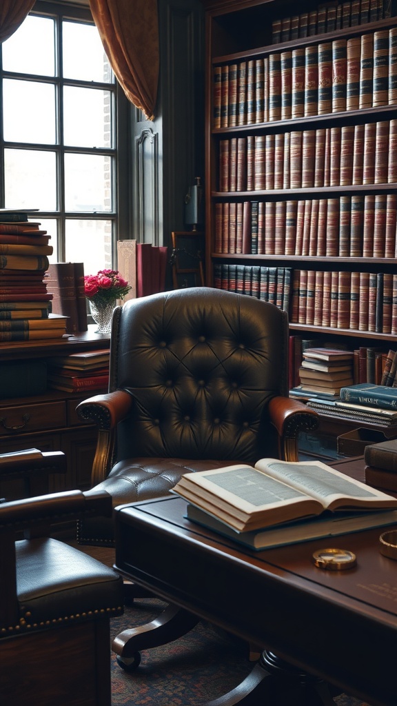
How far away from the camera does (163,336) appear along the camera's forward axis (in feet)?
9.29

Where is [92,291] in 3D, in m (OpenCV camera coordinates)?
(-0.46, -0.27, 3.50)

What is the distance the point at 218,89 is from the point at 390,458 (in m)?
2.62

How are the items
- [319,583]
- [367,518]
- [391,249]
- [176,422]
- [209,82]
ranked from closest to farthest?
[319,583] → [367,518] → [176,422] → [391,249] → [209,82]

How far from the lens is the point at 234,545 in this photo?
4.66ft

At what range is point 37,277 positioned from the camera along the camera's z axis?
3.27 metres

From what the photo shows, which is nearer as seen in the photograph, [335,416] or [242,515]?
[242,515]

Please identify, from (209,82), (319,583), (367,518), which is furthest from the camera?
(209,82)

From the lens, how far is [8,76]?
142 inches

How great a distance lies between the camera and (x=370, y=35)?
3.23 meters

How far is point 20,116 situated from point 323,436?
2006mm

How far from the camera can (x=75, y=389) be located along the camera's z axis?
3.30 m

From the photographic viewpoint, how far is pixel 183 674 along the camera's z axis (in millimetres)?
2207

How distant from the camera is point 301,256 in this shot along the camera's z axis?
358cm

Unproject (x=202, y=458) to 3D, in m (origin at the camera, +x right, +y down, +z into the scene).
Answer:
(0.02, 0.37, 2.77)

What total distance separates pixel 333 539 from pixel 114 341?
1560mm

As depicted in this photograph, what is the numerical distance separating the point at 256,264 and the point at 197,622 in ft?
6.84

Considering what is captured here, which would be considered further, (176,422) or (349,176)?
(349,176)

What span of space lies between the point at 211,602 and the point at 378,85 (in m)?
2.45

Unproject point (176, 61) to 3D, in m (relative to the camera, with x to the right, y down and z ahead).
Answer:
(-0.11, -1.43, 3.93)

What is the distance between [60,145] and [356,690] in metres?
3.18

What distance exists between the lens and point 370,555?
1.38 m

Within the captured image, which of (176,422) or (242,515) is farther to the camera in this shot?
(176,422)
